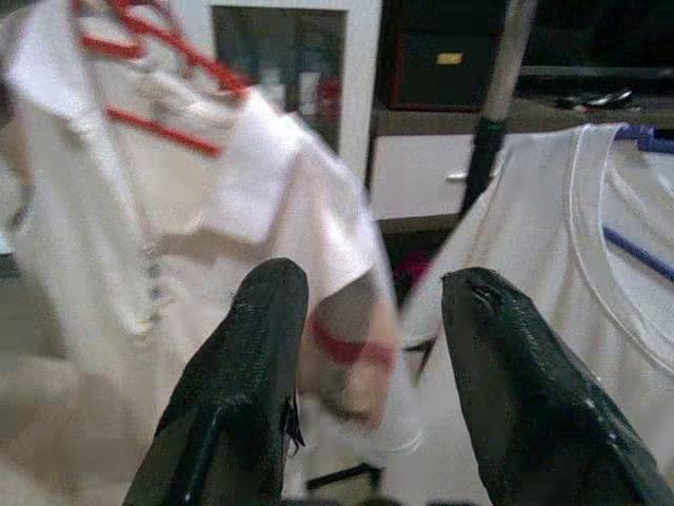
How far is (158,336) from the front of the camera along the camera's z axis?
40.8 centimetres

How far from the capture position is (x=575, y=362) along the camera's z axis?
0.218ft

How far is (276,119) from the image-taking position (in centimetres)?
24.0

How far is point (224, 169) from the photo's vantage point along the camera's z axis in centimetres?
24.4

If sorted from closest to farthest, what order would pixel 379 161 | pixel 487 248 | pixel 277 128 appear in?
pixel 277 128
pixel 487 248
pixel 379 161

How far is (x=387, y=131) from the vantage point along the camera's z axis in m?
0.952

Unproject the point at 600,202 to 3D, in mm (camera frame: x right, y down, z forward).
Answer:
(186, -37, 309)

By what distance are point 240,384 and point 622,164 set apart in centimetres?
32.9

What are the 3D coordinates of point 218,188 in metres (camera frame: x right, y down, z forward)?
(-0.072, -0.038, 0.248)

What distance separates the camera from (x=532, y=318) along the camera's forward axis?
74 millimetres

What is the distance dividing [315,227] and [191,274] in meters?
0.141

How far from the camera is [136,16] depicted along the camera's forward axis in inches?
10.27

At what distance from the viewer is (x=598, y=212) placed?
31.0cm

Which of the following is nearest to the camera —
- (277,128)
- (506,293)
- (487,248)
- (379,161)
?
(506,293)

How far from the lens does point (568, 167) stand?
319 millimetres

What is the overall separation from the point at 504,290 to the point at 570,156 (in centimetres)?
28.5

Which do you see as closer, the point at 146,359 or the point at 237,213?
the point at 237,213

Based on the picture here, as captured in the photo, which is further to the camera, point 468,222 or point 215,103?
point 468,222

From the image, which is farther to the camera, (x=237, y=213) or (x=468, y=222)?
(x=468, y=222)

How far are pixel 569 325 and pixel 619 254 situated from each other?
0.211 ft

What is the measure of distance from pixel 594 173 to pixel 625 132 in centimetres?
3.2

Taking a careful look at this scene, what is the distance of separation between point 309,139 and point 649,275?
0.257 metres

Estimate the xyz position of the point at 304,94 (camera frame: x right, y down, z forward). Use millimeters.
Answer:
(-82, -343, 919)
